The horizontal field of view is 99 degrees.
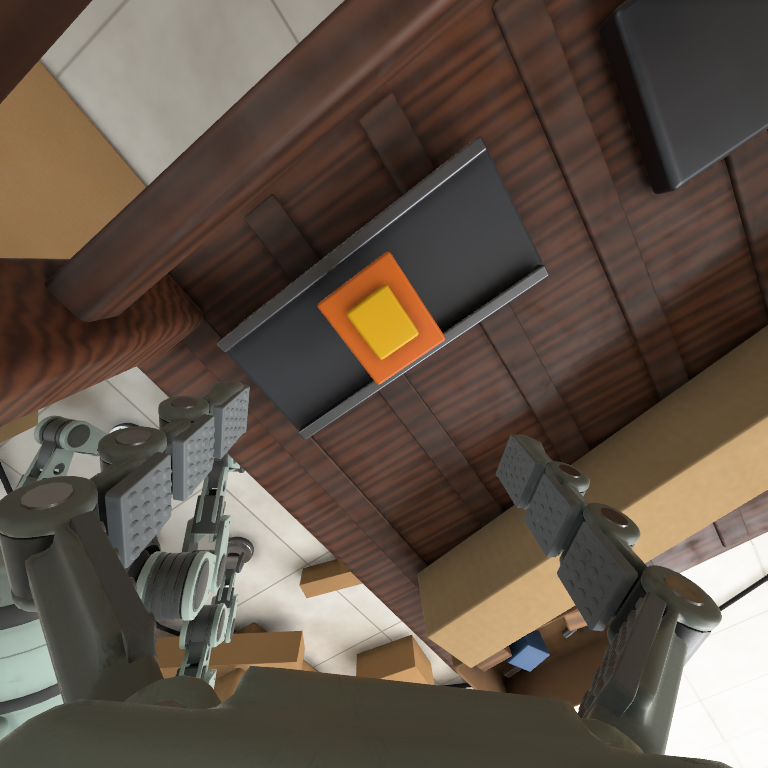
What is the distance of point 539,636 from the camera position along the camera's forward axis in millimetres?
412

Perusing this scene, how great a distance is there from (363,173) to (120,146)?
710 mm

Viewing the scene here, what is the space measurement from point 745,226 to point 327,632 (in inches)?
55.85

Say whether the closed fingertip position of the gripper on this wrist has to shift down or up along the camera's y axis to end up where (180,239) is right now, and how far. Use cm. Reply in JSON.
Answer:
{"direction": "up", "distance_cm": 8.9}

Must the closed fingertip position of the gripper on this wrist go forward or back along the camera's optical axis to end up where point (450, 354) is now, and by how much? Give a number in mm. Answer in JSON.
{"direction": "forward", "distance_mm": 147}

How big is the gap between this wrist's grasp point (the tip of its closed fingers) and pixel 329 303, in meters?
0.080

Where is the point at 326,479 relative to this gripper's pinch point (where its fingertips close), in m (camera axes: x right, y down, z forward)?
(-0.056, 0.075, 0.183)

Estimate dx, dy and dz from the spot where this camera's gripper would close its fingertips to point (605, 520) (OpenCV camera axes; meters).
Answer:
(0.069, 0.020, -0.049)

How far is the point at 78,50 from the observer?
1.938 ft

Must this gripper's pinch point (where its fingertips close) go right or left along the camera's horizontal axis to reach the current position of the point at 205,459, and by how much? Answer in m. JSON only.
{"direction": "left", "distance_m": 0.058}

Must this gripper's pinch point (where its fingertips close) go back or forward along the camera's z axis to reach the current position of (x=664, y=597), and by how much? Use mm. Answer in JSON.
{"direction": "back", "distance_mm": 72}

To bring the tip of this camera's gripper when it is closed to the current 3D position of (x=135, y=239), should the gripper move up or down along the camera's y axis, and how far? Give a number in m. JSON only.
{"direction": "up", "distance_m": 0.088}

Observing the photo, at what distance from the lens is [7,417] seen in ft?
0.486

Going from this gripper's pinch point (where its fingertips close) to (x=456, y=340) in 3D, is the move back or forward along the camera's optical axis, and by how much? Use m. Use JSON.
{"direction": "forward", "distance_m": 0.143}

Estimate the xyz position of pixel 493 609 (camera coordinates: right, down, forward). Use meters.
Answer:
(0.102, 0.210, 0.305)

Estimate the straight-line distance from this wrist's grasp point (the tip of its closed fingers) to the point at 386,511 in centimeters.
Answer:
23.5

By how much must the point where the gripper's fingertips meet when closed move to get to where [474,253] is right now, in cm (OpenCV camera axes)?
(6.8, -11.7, 9.2)

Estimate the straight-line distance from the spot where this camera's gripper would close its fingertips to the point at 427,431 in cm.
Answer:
17.6

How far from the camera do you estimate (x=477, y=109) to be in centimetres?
23.3

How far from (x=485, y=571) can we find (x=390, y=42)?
38.3cm
